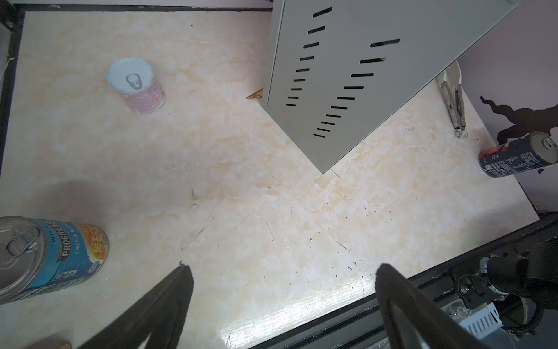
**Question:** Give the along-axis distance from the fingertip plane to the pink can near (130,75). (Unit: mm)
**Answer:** 326 millimetres along the approach axis.

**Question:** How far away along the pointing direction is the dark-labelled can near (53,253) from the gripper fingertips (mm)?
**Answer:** 101 millimetres in the pointing direction.

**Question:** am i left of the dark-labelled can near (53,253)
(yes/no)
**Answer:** No

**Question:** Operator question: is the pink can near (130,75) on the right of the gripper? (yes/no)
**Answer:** No

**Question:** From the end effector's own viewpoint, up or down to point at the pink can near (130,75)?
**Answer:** I'd say up.

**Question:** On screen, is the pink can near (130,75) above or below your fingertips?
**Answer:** The pink can near (130,75) appears above the fingertips in the camera image.

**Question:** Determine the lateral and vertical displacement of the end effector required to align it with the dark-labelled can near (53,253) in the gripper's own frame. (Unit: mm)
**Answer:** It's 262 millimetres to the left and 98 millimetres down in the gripper's frame.

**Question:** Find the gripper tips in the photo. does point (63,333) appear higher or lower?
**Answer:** In the photo, point (63,333) appears lower than the gripper tips.

